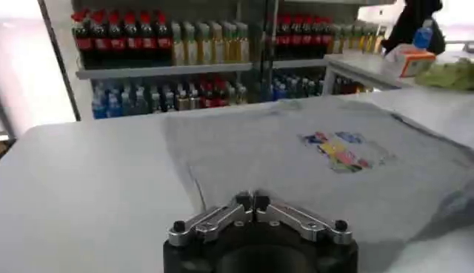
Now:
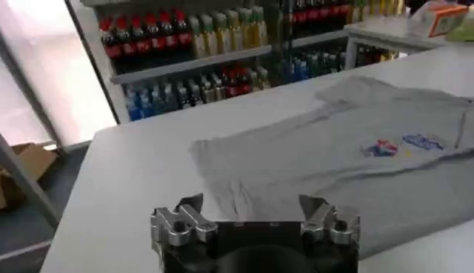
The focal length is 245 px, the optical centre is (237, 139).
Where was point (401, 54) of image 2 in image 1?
[374, 90]
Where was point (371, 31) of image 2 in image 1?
[349, 64]
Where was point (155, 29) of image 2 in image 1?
[133, 29]
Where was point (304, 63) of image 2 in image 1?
[283, 85]
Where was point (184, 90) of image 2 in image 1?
[157, 95]
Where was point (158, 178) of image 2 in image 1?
[85, 191]
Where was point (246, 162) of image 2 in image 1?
[193, 182]
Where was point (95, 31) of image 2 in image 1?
[66, 20]
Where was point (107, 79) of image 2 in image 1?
[72, 72]
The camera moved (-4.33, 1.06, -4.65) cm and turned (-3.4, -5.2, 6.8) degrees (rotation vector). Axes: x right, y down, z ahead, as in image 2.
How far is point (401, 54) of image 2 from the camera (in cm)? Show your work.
Same point in image 1: (374, 90)
Lens distortion: small
Corrected for the turn = (374, 90) rotated by (3.4, 5.2, -6.8) degrees = (399, 53)
Shift in x = 399 - 401 = -2 px, too small to triangulate
Depth by eye ≈ 171.5 cm
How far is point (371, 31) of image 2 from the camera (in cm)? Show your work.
Same point in image 1: (349, 64)
Lens distortion: small
Corrected for the turn = (349, 64) rotated by (3.4, 5.2, -6.8) degrees = (369, 29)
Shift in x = 369 - 371 = -2 px, too small to triangulate
Depth by eye ≈ 115.0 cm
